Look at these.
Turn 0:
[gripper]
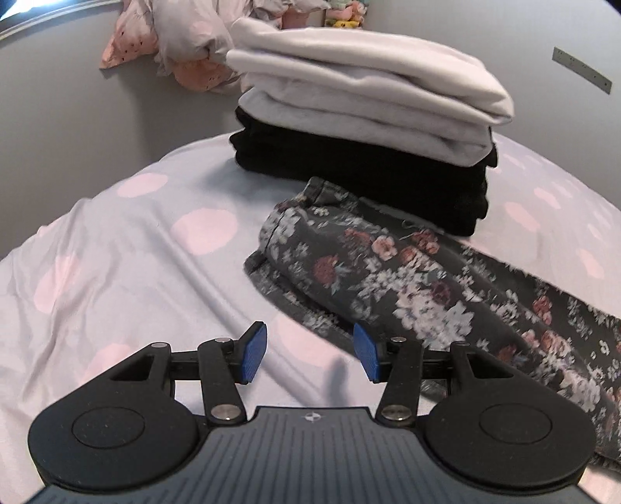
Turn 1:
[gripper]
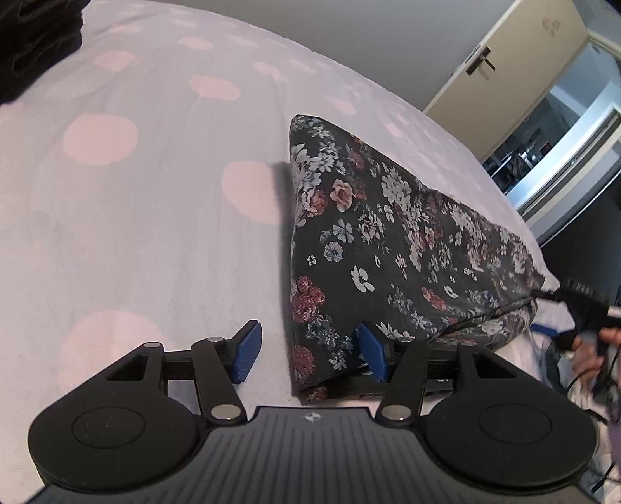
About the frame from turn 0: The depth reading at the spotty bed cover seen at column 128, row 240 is 23.6 cm.
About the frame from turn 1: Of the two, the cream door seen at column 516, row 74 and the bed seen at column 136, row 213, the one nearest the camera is the bed.
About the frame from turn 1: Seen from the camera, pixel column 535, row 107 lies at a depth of 132.5 cm.
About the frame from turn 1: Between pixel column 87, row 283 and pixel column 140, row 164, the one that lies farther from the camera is pixel column 140, row 164.
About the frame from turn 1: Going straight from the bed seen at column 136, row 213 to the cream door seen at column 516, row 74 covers 203.7 cm.
